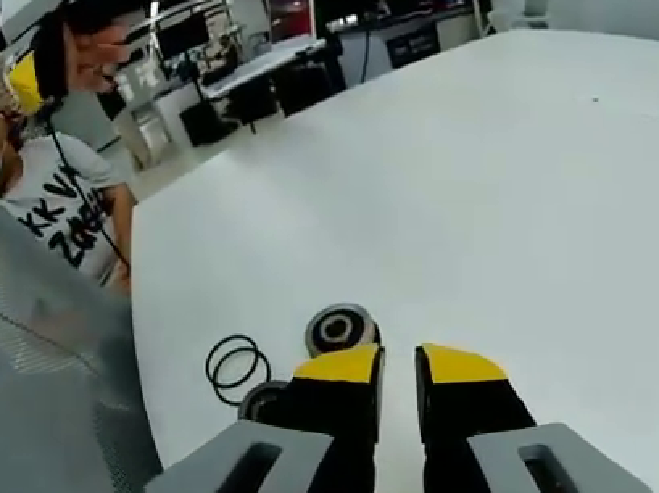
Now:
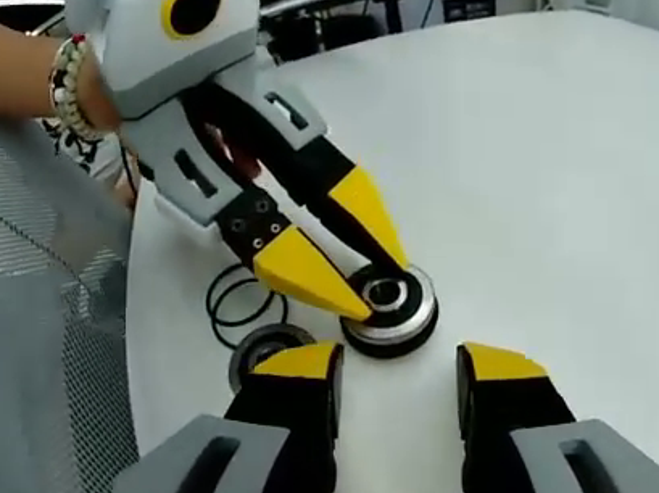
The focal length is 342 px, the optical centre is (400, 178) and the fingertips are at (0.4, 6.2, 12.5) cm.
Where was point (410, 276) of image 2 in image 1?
[353, 313]
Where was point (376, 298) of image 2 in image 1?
[330, 333]
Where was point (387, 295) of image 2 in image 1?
[339, 330]
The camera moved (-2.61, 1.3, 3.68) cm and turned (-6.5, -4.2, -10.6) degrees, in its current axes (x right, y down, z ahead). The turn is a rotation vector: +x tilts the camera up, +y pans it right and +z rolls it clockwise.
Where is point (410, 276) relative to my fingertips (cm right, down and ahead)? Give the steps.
Same point in image 1: (353, 313)
Lens distortion: too large to triangulate
Estimated depth ≈ 14.2 cm
Right of the camera = (x − centre x) × depth ÷ focal length = (410 − 400) × 14.2 ÷ 342 = 0.4 cm
Down from the camera = (y − centre y) × depth ÷ focal length = (276 − 178) × 14.2 ÷ 342 = 4.1 cm
Offset = (right, down, depth) − fingertips = (0.4, 4.1, 14.2) − (0.4, 6.2, 12.5) = (0.0, -2.1, 1.7) cm
Would closing now pinch that exact spot? no
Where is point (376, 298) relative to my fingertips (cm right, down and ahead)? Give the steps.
Same point in image 1: (330, 333)
Lens distortion: too large to triangulate
Estimated depth ≈ 13.5 cm
Right of the camera ≈ -1.0 cm
Down from the camera ≈ 5.0 cm
Offset = (right, down, depth) − fingertips = (-1.0, 5.0, 13.5) − (0.4, 6.2, 12.5) = (-1.4, -1.2, 1.0) cm
Would closing now pinch that exact spot? maybe
